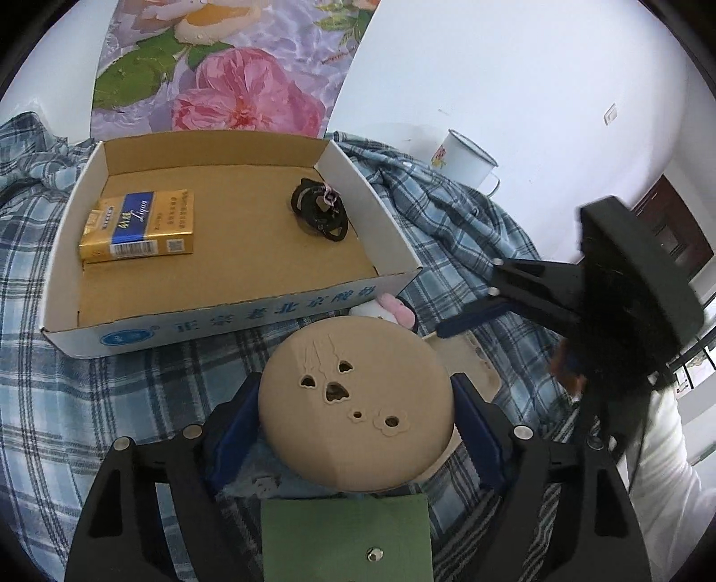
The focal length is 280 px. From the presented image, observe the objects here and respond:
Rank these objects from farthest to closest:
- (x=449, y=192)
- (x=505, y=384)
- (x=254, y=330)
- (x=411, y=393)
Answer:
(x=449, y=192)
(x=505, y=384)
(x=254, y=330)
(x=411, y=393)

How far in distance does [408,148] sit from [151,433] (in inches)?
21.69

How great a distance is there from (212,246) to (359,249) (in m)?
0.121

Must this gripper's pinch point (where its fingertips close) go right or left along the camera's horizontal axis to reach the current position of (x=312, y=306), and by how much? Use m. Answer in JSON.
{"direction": "left", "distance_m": 0.027}

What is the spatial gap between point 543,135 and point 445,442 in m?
0.839

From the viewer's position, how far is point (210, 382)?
0.130 metres

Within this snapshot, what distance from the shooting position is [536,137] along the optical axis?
0.536 meters

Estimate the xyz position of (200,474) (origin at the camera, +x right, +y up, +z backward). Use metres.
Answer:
(-0.042, -0.046, -0.054)

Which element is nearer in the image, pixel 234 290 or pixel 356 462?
pixel 356 462

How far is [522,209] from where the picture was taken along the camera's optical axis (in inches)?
33.97

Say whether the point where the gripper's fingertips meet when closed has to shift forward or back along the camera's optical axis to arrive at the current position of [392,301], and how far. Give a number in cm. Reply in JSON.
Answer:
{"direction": "forward", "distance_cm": 5.1}

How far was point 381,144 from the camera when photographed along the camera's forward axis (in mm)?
345

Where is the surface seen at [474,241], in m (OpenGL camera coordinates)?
(0.145, 0.076, -0.318)

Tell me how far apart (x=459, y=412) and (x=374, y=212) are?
174mm

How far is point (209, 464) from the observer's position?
0.198 feet

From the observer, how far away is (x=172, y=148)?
0.574 ft

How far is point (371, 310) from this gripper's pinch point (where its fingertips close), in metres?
0.053

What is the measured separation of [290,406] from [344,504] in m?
0.070

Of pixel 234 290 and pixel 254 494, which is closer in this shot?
pixel 254 494

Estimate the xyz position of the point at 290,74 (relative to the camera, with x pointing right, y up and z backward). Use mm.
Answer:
(-74, 247, -216)

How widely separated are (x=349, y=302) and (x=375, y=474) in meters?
0.118

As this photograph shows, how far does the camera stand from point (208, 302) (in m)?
0.150

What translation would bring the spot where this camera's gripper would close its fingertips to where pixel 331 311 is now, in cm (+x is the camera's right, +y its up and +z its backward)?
(-1.7, 2.8, -5.2)

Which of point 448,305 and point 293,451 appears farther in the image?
point 448,305

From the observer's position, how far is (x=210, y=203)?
190 mm

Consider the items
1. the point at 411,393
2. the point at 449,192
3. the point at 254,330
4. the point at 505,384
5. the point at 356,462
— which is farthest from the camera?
the point at 449,192

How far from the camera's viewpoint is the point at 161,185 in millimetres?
176
